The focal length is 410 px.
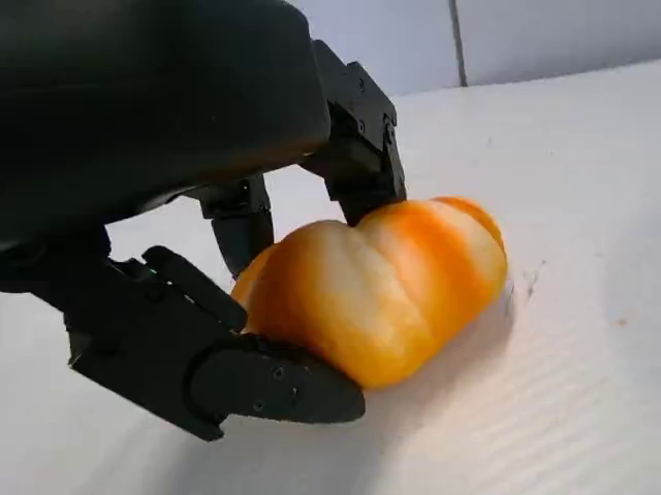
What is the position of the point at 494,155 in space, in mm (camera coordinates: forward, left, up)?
(275, -107, 64)

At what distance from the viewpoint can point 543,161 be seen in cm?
25.0

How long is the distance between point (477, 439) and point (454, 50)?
382 millimetres

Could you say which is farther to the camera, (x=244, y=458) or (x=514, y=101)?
(x=514, y=101)

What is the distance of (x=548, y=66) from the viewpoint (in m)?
0.364

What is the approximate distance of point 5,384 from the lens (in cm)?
21.9

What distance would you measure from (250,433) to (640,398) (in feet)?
0.419

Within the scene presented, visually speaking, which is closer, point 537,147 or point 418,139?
point 537,147

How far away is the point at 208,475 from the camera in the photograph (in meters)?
0.140

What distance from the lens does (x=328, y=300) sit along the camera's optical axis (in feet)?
0.366

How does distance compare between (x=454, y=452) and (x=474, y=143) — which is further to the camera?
(x=474, y=143)

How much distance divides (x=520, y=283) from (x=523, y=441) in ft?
0.237

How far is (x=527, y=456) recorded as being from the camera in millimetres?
115

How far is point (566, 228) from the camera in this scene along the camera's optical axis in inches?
7.58

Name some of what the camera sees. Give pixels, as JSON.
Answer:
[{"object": "roll", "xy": [376, 289]}]

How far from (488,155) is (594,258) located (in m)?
0.127

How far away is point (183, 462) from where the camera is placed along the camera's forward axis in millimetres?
147

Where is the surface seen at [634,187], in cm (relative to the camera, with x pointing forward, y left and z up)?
(20.3, -15.1, 3.2)
